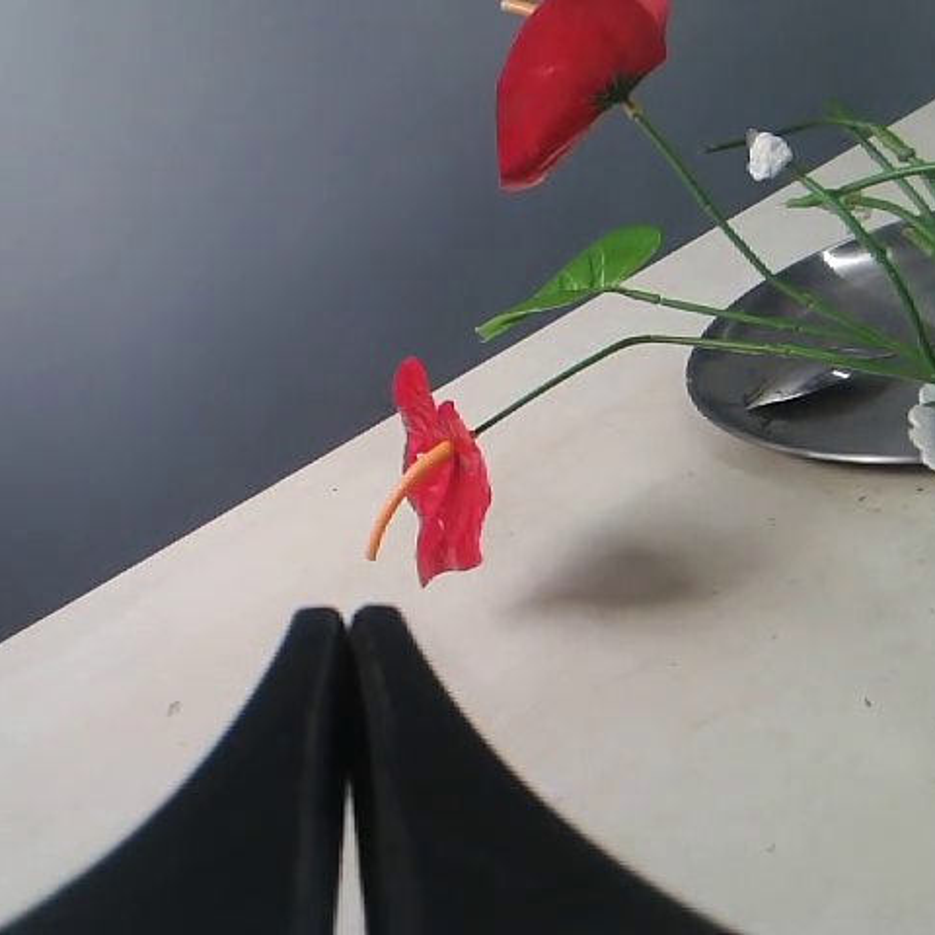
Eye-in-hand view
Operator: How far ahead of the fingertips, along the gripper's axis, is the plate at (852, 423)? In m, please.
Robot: About 0.347 meters.
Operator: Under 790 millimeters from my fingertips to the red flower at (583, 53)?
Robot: yes
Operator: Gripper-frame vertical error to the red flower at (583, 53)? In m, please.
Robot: It's 0.075 meters up in the gripper's frame.
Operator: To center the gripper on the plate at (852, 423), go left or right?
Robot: Easy: right.
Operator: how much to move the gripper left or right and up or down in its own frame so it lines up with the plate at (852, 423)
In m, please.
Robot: It's 0.253 meters right and 0.095 meters down in the gripper's frame.
